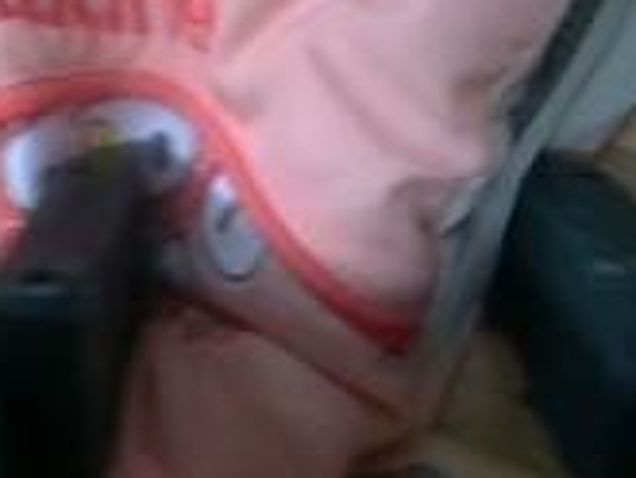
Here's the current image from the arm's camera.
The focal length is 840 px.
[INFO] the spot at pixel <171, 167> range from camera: 4 in
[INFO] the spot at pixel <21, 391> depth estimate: 3 in
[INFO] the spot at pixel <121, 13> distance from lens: 3 in
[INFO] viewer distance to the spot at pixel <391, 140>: 3 in
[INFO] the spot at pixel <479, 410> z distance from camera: 5 in
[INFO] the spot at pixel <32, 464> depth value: 3 in
